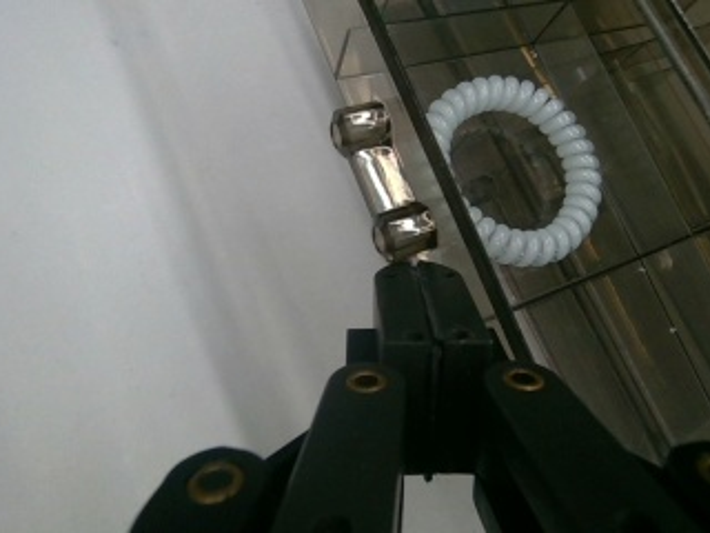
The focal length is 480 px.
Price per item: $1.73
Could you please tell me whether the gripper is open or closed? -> It appears closed.
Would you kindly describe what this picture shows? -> A black gripper is at a shiny metallic handle on the side of a clear, divided container that has a pale coiled ring in it, with a plain whitish surface on the left.
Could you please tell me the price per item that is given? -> The price given is $1.73 per item.
Along the viewing direction, how far away is the drawer handle at (384,180) (inches)? Answer in JSON. -> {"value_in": 4.4}
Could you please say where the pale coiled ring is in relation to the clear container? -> Inside the clear container.
